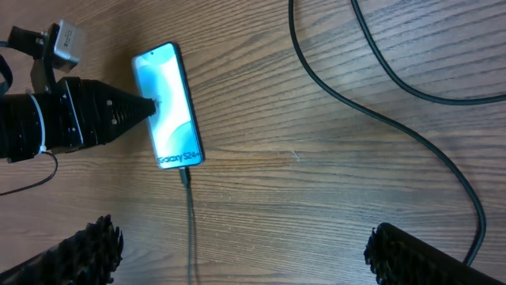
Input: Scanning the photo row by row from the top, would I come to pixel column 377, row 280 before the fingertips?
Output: no
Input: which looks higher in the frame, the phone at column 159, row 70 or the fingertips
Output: the phone at column 159, row 70
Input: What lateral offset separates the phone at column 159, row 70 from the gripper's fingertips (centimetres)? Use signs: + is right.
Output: -12.1
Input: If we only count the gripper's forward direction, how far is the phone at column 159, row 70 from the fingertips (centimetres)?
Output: 26.9
